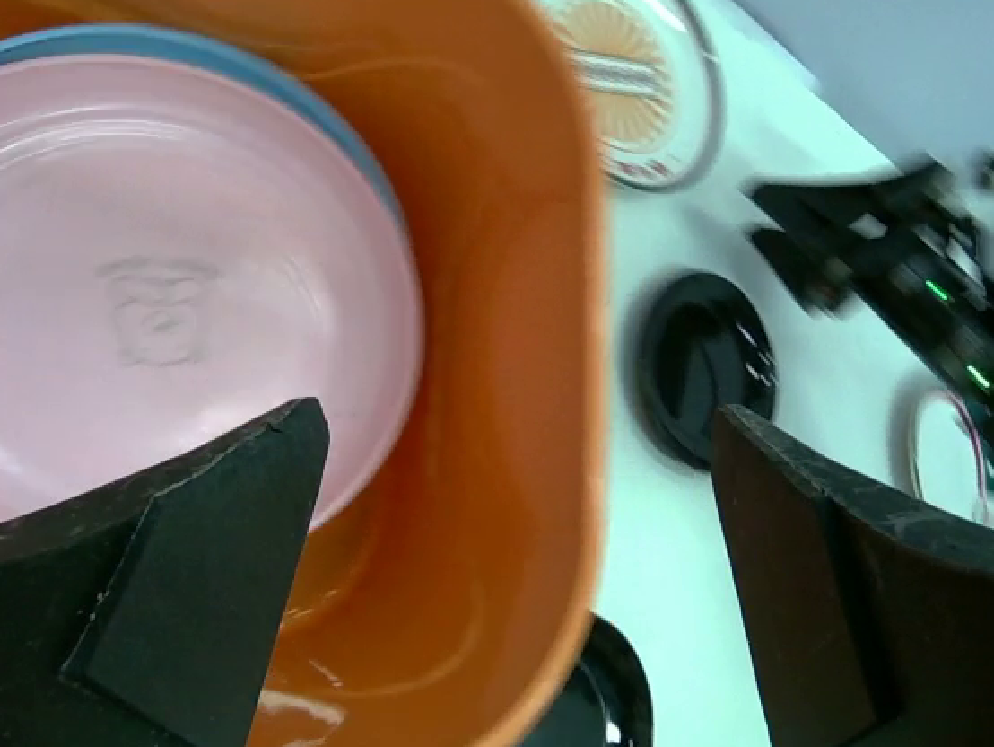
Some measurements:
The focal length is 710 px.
The forward distance from the fingertips along the approach axis to the pink plate at pixel (196, 268) is 0.121 metres.
The gripper's remaining advance to be level with the light blue plate at pixel (135, 40) is 0.160 metres.
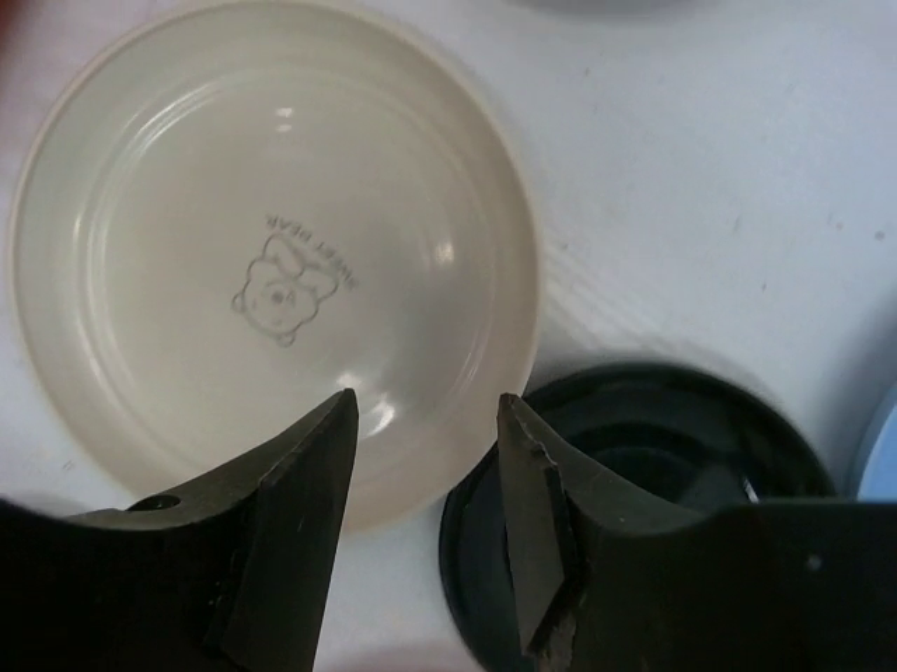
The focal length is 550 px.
The forward distance from the fingertips along the approach axis to the cream plate at pixel (272, 216) is 0.095 metres.
